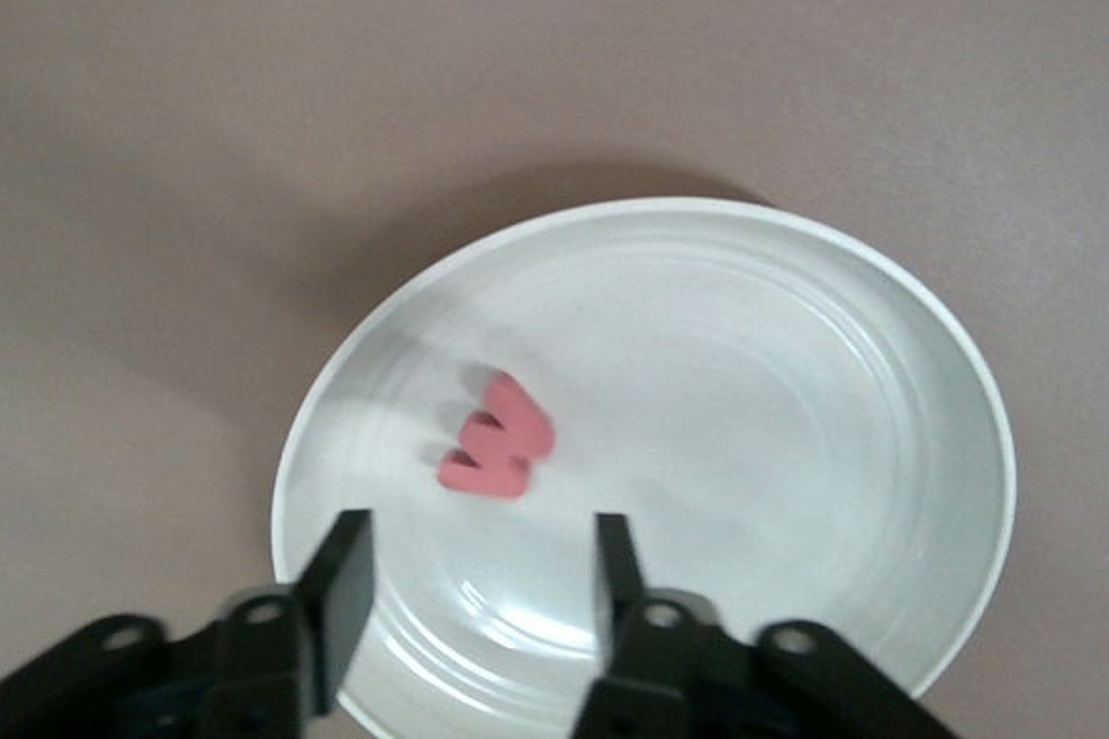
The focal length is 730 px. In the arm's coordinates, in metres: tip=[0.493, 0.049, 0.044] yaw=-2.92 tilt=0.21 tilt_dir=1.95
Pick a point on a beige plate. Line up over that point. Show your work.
Beige plate: at (836, 399)
Spot straight below the gripper: (489, 463)
Offset right in the picture ≈ 0.096 m
Offset up in the picture ≈ 0.014 m
Picture right, in the arm's axes = (cos(yaw), sin(yaw)) = (cos(-2.92), sin(-2.92)) = (-0.976, -0.220)
Picture up, in the arm's axes = (-sin(yaw), cos(yaw)) = (0.220, -0.976)
Move = offset right · picture right + offset up · picture up = 0.096 · (-0.976, -0.220) + 0.014 · (0.220, -0.976) = (-0.091, -0.035) m
Target = tip + move = (0.493, 0.049) + (-0.091, -0.035) = (0.402, 0.014) m
Length of the move = √((-0.091)² + (-0.035)²) = 0.097 m
Lined up before moving (within 0.02 m)? 0.097 ≥ 0.02, so no
